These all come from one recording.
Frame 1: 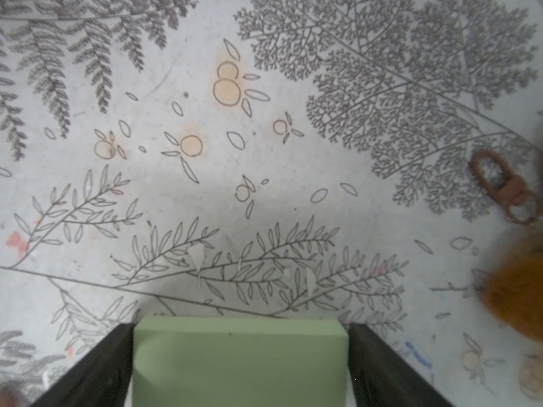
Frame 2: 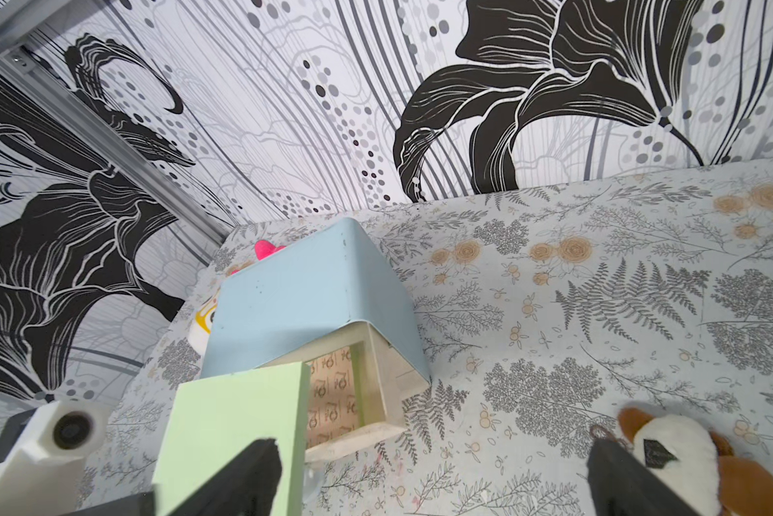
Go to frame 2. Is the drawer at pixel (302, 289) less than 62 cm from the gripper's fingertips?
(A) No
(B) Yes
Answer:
B
